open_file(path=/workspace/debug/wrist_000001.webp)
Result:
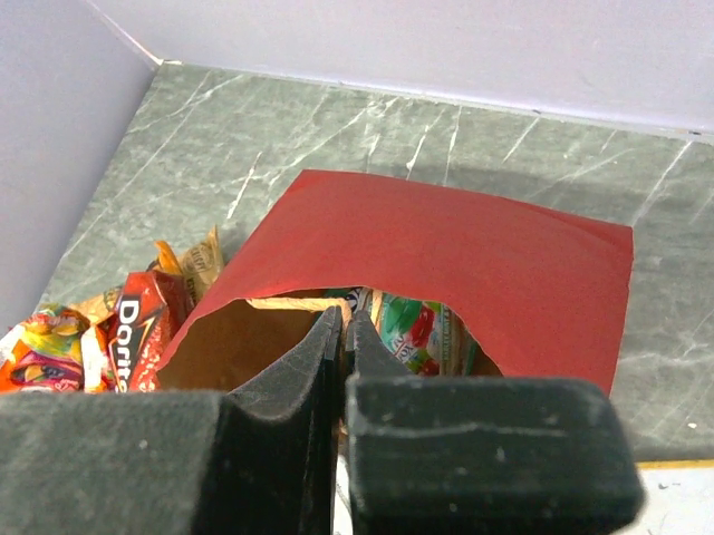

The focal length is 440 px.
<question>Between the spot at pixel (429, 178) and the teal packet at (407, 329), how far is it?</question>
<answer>Approx. 193 millimeters</answer>
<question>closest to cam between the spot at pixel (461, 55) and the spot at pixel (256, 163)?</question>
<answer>The spot at pixel (461, 55)</answer>
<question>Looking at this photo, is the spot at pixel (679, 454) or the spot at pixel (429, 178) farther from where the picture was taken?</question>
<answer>The spot at pixel (429, 178)</answer>
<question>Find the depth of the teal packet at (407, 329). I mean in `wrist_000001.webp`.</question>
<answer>Approx. 424 millimeters</answer>
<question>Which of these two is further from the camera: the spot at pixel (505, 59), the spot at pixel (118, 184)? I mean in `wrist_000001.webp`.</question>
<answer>The spot at pixel (118, 184)</answer>
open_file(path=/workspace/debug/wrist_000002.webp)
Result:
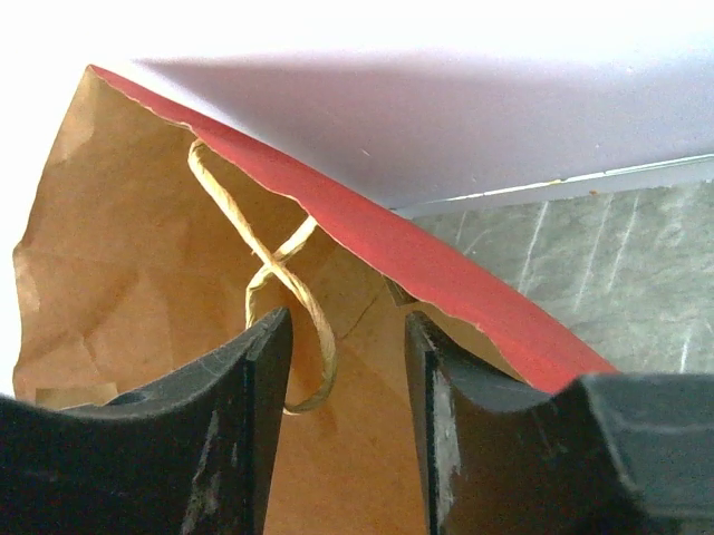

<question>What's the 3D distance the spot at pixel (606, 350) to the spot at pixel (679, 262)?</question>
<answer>Approx. 76 millimeters</answer>
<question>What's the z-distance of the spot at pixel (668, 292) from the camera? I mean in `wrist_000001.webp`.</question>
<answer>Approx. 408 millimeters</answer>
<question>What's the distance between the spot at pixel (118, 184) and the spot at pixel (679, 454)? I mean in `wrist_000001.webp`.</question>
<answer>Approx. 792 millimeters</answer>
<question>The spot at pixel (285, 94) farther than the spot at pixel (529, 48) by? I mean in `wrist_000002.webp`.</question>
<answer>Approx. 54 millimeters</answer>
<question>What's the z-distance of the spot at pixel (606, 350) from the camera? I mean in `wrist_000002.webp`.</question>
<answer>Approx. 303 millimeters</answer>
